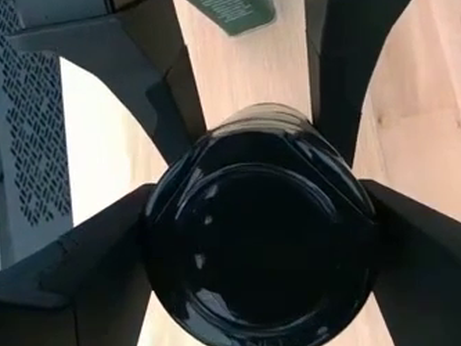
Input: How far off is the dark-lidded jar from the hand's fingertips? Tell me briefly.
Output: That's about 3.0 centimetres.
